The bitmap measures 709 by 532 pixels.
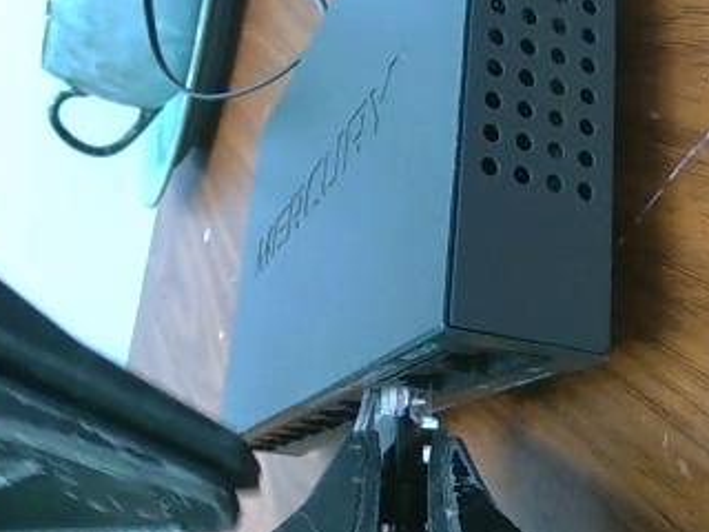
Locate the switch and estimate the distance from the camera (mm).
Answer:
(466, 94), 115 mm

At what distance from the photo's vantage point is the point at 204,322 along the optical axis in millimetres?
446

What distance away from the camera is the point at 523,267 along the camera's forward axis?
0.111 m

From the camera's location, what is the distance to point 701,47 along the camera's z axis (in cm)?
13.0

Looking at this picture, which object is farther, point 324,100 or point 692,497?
point 324,100

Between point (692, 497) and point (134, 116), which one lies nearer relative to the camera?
point (692, 497)

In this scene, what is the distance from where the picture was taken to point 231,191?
0.434m

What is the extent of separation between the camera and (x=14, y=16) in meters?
0.651

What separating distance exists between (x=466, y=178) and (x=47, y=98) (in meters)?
0.618

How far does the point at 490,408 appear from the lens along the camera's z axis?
169 millimetres

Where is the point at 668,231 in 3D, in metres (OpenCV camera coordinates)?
(0.047, -0.005, 0.129)

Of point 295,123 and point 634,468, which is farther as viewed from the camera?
point 295,123

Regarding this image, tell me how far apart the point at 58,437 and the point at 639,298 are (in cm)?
10.3

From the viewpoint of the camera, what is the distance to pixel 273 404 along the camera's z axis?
0.182m

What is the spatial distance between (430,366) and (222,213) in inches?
13.25

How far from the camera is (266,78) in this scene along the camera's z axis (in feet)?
1.313

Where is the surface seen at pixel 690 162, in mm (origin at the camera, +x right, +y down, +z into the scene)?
(50, -15, 127)

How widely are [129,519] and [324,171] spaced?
0.076 meters

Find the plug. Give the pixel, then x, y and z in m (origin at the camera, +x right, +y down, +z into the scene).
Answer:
[391, 406], at (0.006, 0.023, 0.141)
